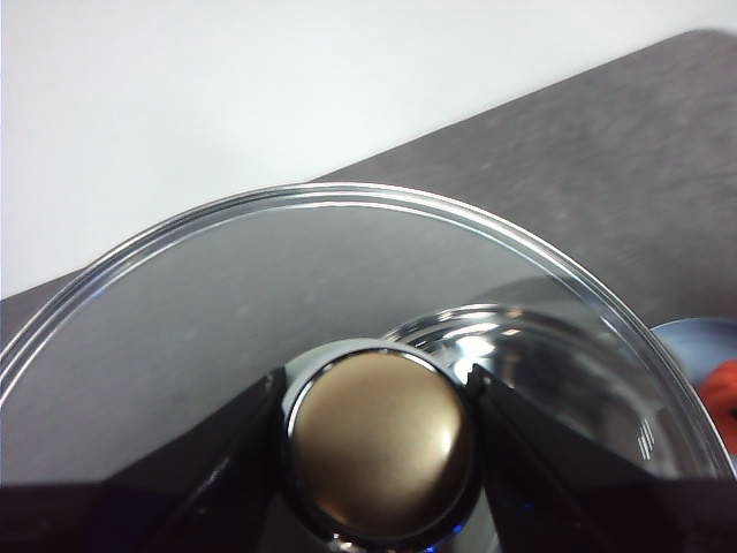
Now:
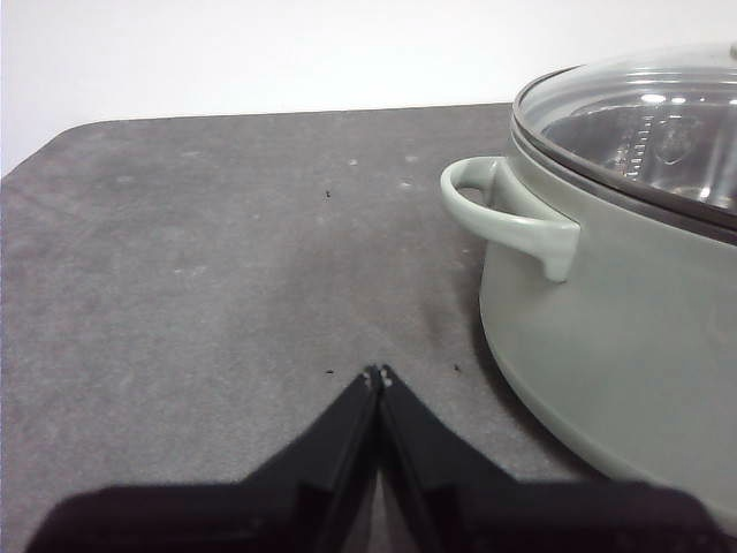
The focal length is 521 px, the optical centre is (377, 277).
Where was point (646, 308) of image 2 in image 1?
out of view
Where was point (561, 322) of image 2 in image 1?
out of view
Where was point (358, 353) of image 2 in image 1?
out of view
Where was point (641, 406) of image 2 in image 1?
out of view
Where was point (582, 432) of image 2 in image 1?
out of view
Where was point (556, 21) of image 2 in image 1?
[335, 113]
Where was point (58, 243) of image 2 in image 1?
out of view
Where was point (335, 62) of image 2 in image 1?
[141, 212]
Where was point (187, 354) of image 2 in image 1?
out of view
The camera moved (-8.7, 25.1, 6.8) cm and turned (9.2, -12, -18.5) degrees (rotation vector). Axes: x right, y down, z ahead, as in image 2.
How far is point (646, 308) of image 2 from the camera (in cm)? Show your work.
In image 1: out of view, so can't triangulate
Estimated depth: about 18.3 cm
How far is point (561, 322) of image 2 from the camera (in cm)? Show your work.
In image 1: out of view, so can't triangulate
Estimated depth: about 21.4 cm
